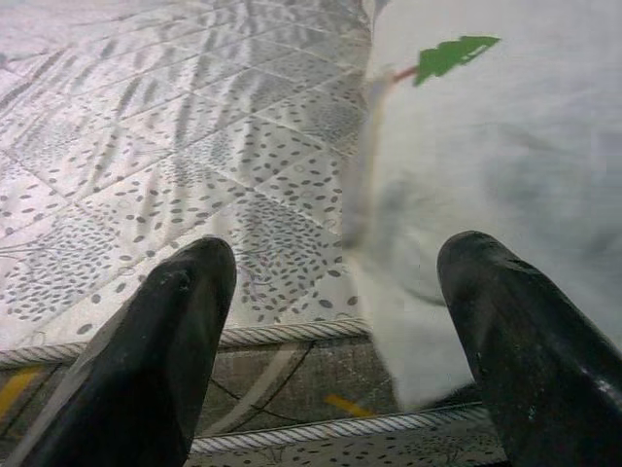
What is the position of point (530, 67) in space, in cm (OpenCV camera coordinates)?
(9.7, -7.4, 17.7)

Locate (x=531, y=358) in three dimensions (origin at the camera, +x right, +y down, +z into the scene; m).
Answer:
(0.035, 0.021, 0.064)

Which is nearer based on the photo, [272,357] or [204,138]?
[272,357]

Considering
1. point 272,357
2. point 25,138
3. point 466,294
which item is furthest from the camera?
point 25,138

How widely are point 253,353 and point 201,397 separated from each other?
15.2cm

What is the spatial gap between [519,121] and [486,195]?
34mm

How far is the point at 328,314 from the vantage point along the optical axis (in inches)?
9.42

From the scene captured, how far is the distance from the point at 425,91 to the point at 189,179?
212mm

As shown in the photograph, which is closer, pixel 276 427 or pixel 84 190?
pixel 276 427

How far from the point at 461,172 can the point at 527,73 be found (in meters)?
0.054

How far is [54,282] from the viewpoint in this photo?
260 millimetres

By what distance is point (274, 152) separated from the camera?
369 mm

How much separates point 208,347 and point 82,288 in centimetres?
21.4

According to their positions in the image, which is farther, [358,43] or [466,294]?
[358,43]

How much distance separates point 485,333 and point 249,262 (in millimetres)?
206

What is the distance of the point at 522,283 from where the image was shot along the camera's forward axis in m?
0.071

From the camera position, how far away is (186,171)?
0.348 meters

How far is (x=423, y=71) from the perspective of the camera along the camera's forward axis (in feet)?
0.729

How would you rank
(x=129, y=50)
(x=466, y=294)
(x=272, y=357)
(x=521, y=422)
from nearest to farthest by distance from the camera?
(x=521, y=422) < (x=466, y=294) < (x=272, y=357) < (x=129, y=50)

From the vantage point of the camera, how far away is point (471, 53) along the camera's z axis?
0.198m

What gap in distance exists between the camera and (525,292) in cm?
6.9

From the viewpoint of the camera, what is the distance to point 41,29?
26.23 inches

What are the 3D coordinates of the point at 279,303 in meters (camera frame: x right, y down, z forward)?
(-0.021, 0.044, 0.246)
